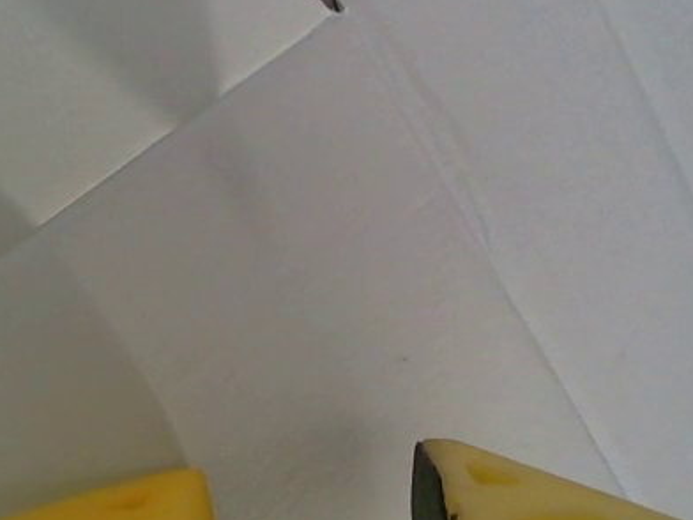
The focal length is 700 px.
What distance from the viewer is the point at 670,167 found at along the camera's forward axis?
122 mm

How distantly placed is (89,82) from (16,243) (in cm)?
2.1

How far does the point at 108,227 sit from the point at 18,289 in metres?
0.013

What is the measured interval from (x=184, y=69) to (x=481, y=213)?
0.049 m

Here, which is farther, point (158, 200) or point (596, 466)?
point (596, 466)

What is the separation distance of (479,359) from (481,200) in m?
0.025

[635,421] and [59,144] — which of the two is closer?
[59,144]

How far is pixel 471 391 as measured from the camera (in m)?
0.112

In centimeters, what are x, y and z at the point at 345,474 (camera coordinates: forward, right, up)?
(10.5, 0.0, -3.2)

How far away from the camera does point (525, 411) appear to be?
11.7 cm

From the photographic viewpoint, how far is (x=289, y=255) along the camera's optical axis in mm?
96

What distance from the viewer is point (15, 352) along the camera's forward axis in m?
0.083

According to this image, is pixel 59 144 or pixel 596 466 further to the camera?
pixel 596 466

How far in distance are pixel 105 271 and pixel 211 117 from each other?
0.024 m

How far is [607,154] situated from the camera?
116mm

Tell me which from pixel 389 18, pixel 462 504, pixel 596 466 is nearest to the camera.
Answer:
pixel 462 504

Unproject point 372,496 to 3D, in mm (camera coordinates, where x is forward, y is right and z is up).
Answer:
(107, 4, -35)

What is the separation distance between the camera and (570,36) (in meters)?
0.110

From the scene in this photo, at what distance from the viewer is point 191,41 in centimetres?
8.6

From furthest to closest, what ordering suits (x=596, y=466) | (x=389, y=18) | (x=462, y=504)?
(x=596, y=466), (x=389, y=18), (x=462, y=504)

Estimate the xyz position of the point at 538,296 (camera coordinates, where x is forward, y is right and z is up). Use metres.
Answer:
(0.114, 0.031, -0.006)

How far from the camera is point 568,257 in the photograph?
11.6cm

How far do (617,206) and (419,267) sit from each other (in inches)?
1.50
